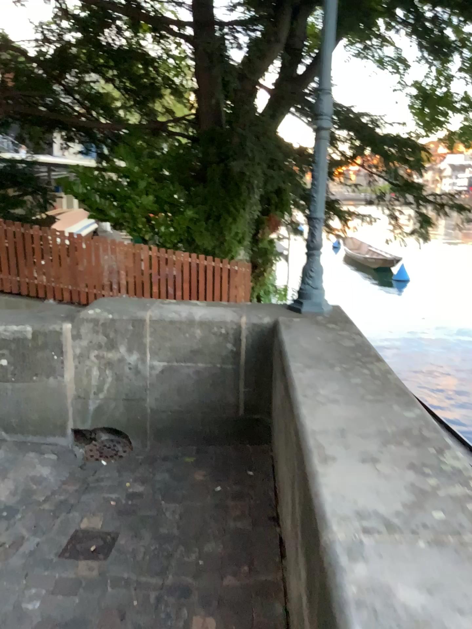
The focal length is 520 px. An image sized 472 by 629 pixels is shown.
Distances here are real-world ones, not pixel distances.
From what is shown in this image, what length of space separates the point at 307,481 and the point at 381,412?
1.54 ft

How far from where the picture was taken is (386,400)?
1.81m

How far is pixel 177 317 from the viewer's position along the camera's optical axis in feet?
9.90

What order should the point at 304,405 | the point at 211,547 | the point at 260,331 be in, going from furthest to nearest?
the point at 260,331, the point at 211,547, the point at 304,405

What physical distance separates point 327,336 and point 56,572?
1.55 meters

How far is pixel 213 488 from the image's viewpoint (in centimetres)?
264

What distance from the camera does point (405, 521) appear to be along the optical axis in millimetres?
1145

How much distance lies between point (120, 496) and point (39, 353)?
101cm

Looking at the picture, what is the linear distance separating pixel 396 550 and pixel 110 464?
215cm

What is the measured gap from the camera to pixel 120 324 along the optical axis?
3.03 metres

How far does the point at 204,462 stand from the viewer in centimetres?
292

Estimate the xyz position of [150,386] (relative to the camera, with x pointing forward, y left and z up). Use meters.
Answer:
(3.08, 0.50, -0.46)

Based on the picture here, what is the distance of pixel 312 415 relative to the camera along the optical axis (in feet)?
5.54

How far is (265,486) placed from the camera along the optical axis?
2.65m

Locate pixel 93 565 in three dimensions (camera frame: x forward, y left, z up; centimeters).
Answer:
(205, 56, -101)

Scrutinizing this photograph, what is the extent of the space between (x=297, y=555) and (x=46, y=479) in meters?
1.41

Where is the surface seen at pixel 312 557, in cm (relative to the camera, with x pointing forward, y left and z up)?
(119, -17, -57)

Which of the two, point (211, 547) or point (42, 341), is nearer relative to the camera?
point (211, 547)

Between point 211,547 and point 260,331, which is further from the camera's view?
point 260,331

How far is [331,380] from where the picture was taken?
2004mm

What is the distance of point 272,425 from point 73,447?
122 centimetres

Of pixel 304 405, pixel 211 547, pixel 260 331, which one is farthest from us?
pixel 260 331
